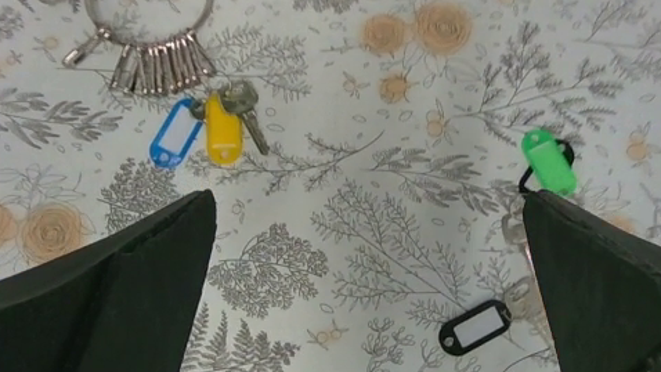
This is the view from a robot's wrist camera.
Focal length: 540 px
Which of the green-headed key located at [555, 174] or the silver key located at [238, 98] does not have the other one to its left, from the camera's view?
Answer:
the silver key
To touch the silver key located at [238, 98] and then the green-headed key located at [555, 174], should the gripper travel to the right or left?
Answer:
right
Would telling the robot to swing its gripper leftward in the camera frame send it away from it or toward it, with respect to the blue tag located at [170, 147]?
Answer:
toward it
